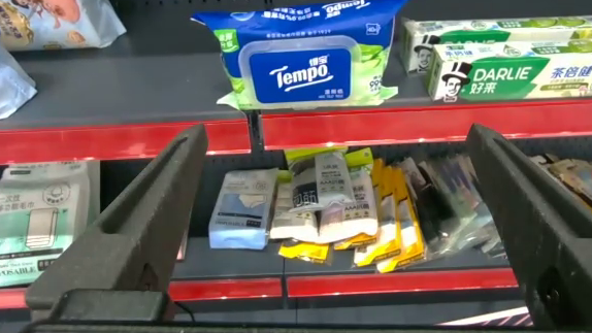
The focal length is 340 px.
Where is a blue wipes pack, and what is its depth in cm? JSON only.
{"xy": [305, 55], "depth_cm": 31.8}
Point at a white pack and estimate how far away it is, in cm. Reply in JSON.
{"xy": [37, 219], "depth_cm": 70.8}
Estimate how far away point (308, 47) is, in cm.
31.4
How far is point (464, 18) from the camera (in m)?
0.52
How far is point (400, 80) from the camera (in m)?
0.39
